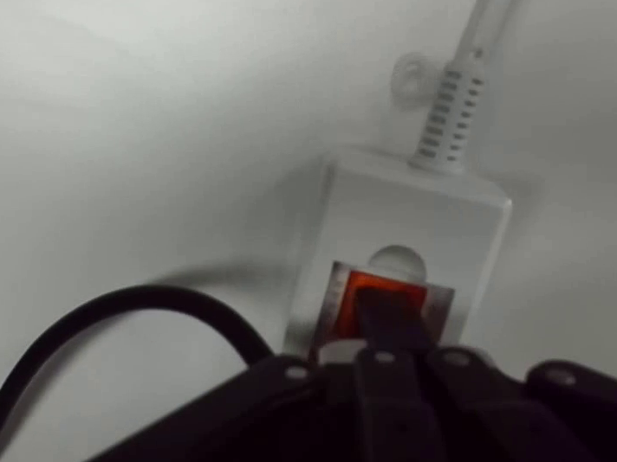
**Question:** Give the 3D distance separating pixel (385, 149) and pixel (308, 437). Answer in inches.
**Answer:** ~4 inches.

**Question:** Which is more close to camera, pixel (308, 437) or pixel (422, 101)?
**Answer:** Pixel (308, 437).

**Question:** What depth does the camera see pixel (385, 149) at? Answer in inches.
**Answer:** ~8 inches.

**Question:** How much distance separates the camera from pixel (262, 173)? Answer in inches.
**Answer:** ~8 inches.

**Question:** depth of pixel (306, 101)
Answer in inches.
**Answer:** ~8 inches.

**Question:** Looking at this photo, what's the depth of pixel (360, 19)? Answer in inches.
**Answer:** ~8 inches.

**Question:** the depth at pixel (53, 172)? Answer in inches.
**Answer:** ~8 inches.

